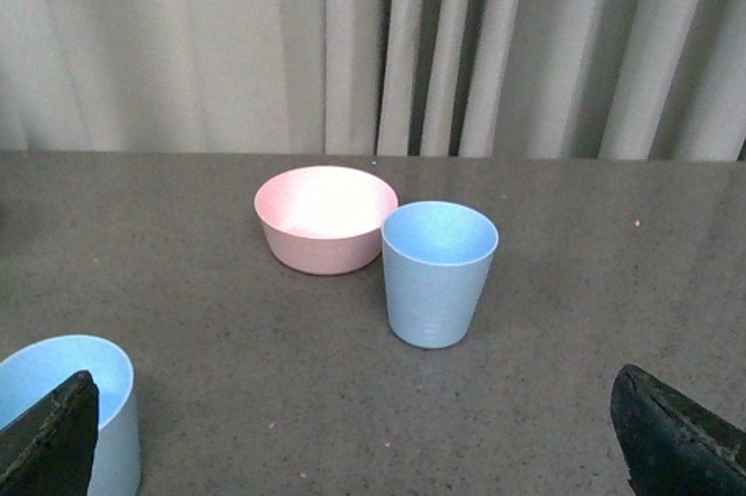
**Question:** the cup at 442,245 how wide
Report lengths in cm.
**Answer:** 6.5

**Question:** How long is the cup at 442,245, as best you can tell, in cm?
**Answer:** 10.3

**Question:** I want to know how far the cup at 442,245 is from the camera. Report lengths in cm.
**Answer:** 45.4

